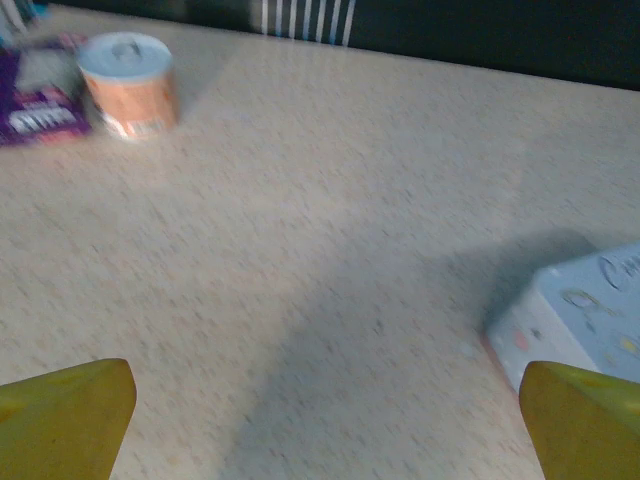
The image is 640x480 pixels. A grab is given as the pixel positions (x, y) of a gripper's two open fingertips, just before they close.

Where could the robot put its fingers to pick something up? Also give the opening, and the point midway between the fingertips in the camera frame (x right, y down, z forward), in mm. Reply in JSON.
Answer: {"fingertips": [[79, 93], [182, 82]], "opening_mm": 90, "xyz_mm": [-173, -140, 357]}

